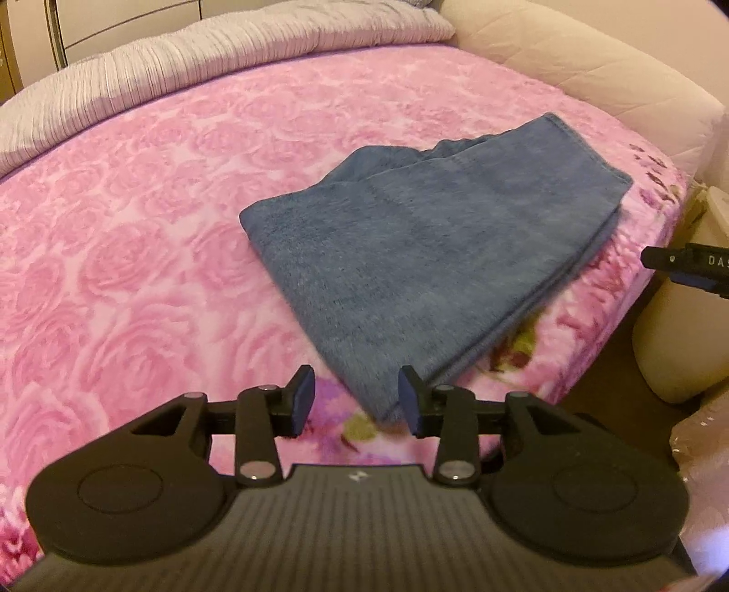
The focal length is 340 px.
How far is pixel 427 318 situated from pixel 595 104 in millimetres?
942

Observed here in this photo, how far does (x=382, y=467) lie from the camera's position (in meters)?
0.063

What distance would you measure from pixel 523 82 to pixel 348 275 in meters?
0.888

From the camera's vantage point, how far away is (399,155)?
34.8 cm

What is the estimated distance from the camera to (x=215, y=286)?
0.271 meters

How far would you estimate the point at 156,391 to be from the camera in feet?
0.675

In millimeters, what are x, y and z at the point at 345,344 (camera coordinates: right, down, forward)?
(-8, 33, 221)

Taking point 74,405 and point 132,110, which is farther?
point 132,110

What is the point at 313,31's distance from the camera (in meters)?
0.726

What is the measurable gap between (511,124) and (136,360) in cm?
66.4

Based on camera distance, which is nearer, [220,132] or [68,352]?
[68,352]

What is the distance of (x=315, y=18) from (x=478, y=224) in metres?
0.870

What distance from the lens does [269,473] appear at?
0.197 ft

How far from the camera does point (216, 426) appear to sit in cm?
8.8

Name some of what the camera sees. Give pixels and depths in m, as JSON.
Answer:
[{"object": "blue fleece garment", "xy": [424, 246], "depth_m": 0.284}, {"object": "pink floral blanket", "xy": [137, 255], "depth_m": 0.296}, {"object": "ribbed lilac-grey duvet", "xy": [182, 68], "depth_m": 0.602}]

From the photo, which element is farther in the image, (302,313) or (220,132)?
(220,132)

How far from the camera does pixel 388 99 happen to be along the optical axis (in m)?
0.570

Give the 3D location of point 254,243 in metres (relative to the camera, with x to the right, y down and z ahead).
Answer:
(-0.088, -0.042, 0.278)
